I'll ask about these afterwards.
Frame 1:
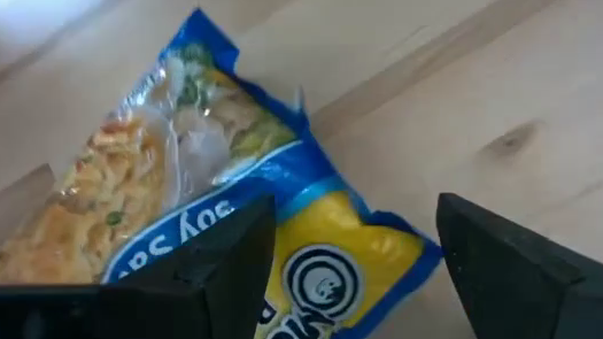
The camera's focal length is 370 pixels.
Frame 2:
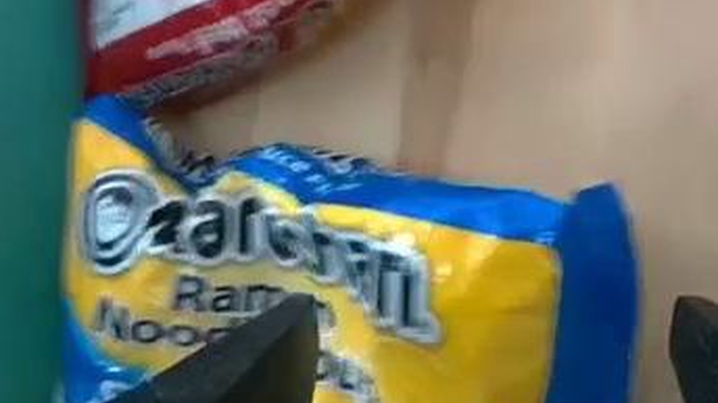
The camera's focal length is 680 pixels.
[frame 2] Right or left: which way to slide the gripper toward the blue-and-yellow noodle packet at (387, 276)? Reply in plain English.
To center on the blue-and-yellow noodle packet at (387, 276), the arm must translate left.
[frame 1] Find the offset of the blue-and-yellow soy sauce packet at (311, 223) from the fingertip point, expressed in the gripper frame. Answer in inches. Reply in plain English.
For the tool tip to get to the blue-and-yellow soy sauce packet at (311, 223), move it 0.5 in left, 0.0 in down and 0.3 in back.
